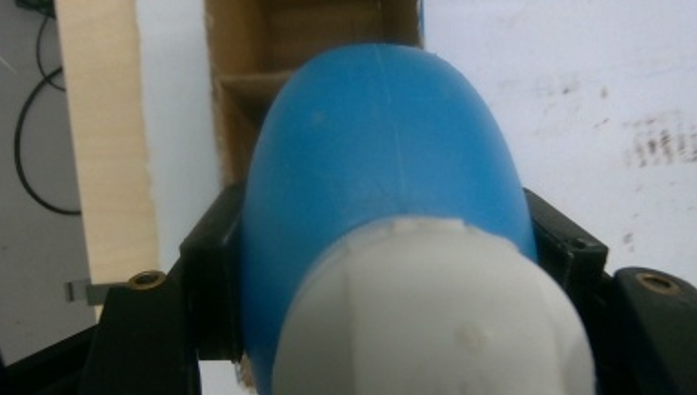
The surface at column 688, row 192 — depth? 341 millimeters
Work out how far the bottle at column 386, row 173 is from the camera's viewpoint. 81 millimeters
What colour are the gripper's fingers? Black
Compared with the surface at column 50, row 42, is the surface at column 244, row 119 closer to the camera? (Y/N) Y
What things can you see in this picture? A blue bottle with a white cap held by black gripper fingers, a cardboard box with dividers, a light wooden edge, a white surface and a dark cable.
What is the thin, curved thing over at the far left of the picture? It looks like a dark cable lying on the grey floor.
